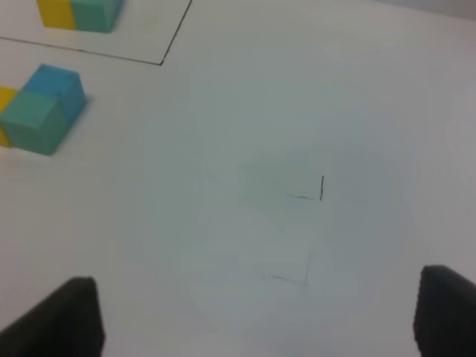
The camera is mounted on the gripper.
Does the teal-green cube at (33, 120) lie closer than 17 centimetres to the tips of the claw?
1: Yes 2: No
2
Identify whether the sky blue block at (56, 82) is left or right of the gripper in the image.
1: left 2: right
1
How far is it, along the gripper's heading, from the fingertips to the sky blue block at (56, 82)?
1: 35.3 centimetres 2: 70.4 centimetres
1
